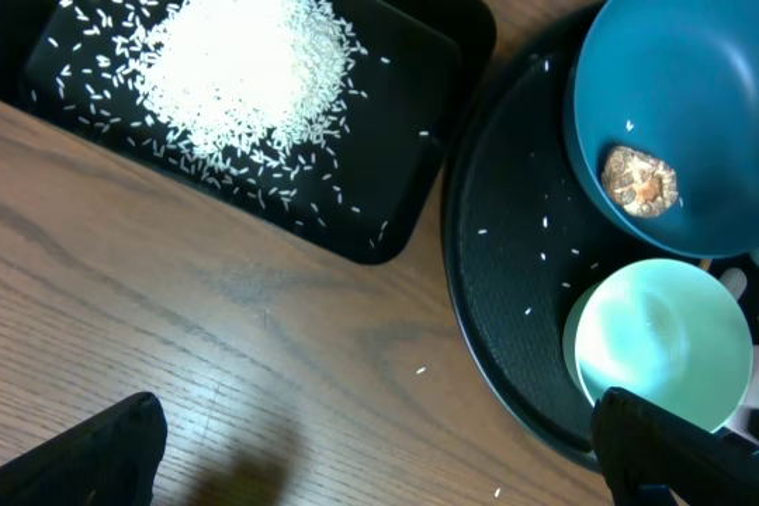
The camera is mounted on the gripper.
**Question:** how far is the large dark blue bowl at pixel (703, 69) in front of gripper along the direction its pointing
In mm, please. A rough figure will do.
**Answer:** 303

**Question:** Gripper frame: the large dark blue bowl at pixel (703, 69)'s up/down offset from the tool axis in mm? A rough figure will do.
**Answer:** up: 47

**Question:** What's the approach distance from the fingertips to the shallow black rectangular tray at pixel (430, 34) in mm? A rough figure will do.
**Answer:** 288

**Question:** sideways + vertical offset from gripper axis to the shallow black rectangular tray at pixel (430, 34)
In mm, please. A rough figure will do.
**Answer:** right: 35, then up: 70

**Question:** Horizontal alignment with the large dark blue bowl at pixel (703, 69) requires moving which way, left or right?
**Answer:** right

